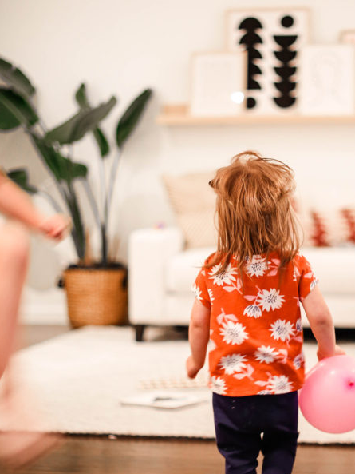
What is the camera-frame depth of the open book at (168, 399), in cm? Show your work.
Opposite edges: (120, 401), (206, 398)
Actual size across the view ≈ 29.9 cm
Size in pixels = √((206 − 120)² + (401 − 398)²) = 86 px
Focal length ≈ 770 px
Distance = focal length × actual size / size in pixels = 770 × 29.9 / 86 = 267.7 cm
